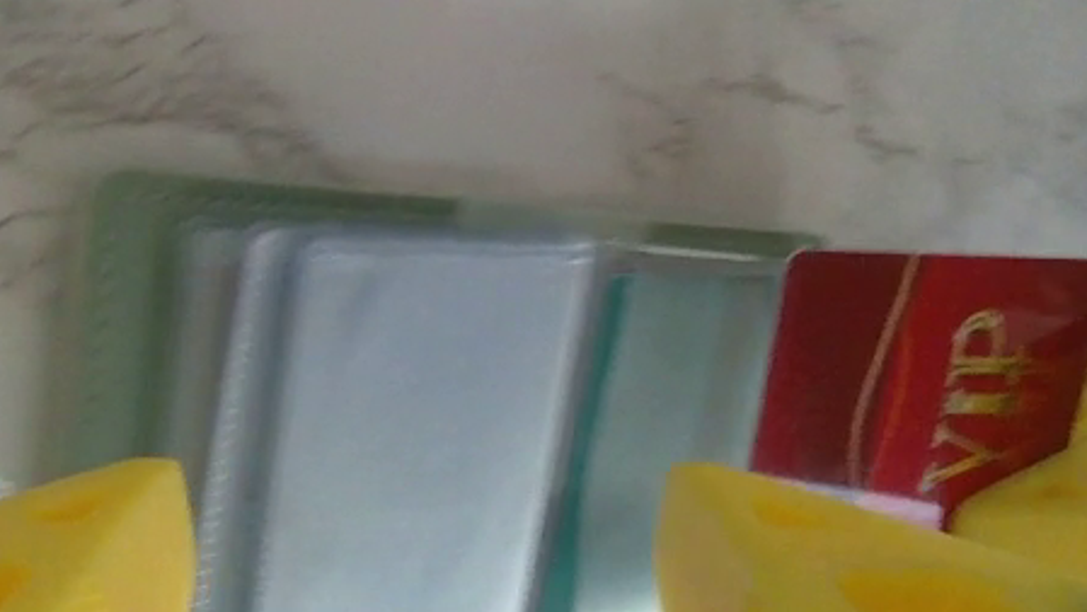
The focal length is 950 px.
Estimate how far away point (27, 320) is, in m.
0.114
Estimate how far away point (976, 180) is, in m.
0.252
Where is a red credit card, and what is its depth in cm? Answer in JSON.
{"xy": [928, 376], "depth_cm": 13.4}
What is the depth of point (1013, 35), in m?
0.247
